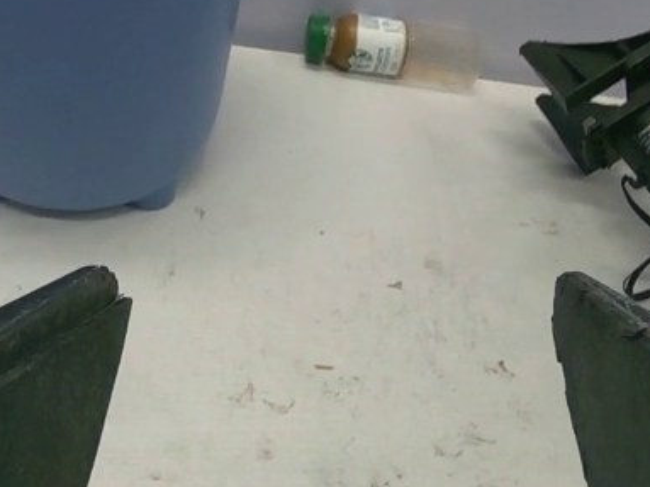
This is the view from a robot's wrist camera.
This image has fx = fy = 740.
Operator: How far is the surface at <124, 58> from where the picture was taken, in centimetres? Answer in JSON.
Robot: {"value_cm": 40.9}
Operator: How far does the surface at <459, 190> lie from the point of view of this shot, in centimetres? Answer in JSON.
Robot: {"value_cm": 62.2}
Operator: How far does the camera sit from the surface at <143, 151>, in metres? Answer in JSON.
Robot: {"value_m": 0.484}
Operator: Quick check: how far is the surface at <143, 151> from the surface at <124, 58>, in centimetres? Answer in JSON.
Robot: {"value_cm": 8.6}
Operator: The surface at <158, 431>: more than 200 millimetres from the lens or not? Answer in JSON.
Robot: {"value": true}
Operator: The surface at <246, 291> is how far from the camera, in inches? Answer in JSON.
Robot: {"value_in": 20.2}
